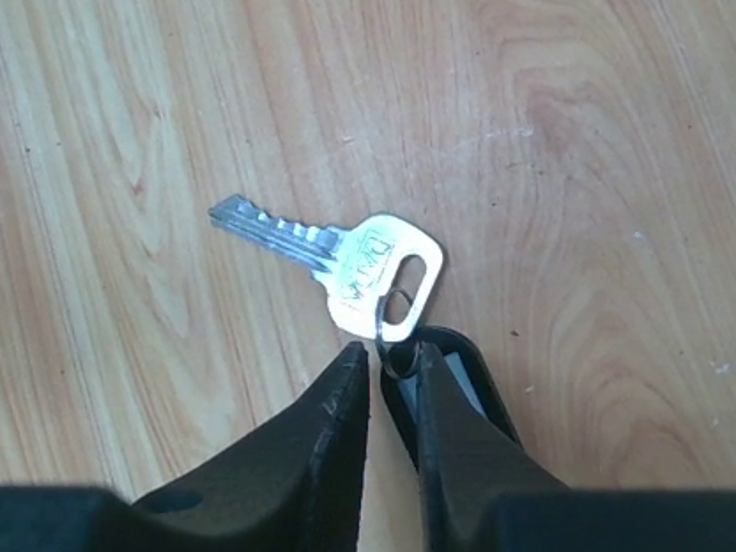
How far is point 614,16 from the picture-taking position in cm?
14.1

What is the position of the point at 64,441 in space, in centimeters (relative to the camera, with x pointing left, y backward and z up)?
(7.1, -18.4, -3.9)

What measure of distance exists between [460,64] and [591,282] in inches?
2.00

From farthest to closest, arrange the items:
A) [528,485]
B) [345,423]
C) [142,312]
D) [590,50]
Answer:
[142,312] > [590,50] > [345,423] > [528,485]

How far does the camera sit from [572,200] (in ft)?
0.473

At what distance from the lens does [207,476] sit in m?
0.085

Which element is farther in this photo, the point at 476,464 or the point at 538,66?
the point at 538,66

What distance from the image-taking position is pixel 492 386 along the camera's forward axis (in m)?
0.148

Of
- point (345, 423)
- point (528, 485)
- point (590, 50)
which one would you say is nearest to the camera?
point (528, 485)

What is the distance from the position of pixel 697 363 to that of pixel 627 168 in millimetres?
38

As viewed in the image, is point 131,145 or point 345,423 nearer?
point 345,423

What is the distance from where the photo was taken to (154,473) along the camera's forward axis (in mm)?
176

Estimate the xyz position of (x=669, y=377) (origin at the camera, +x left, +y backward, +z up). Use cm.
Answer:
(-5.6, -13.8, -1.9)

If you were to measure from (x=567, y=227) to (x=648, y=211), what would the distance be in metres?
0.015

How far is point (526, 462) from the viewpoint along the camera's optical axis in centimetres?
8.8

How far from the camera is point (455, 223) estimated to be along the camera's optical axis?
152 mm

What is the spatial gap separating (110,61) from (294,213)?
60 millimetres

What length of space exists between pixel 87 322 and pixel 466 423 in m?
0.113

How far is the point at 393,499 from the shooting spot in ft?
0.513

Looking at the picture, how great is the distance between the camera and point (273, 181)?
16.6 cm

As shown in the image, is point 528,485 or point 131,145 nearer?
point 528,485

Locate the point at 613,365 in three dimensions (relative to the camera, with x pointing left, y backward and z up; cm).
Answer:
(-4.6, -14.1, -1.7)

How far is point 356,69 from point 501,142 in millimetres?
35
